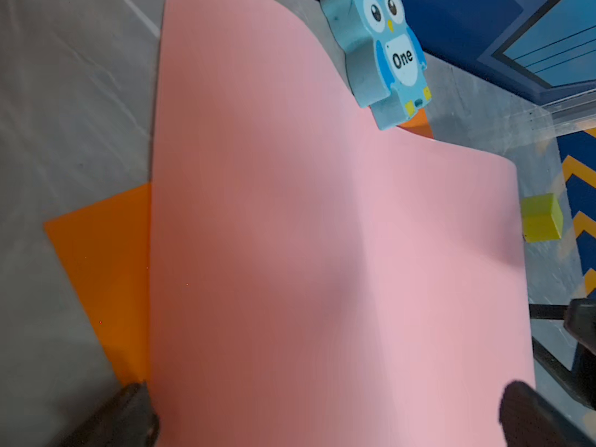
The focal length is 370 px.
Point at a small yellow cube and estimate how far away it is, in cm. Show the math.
Location: (542, 215)
Edge pixels: (539, 195), (544, 240)
Size in the image = √((544 - 539)² + (240 - 195)²) = 45 px
True size ≈ 3.9 cm
Depth = focal length × true size / size in the image = 370 × 3.9 / 45 = 32.1 cm
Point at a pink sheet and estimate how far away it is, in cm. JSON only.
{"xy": [389, 301], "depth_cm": 17.5}
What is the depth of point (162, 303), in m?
0.106
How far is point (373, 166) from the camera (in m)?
0.190
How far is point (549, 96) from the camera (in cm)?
53.2
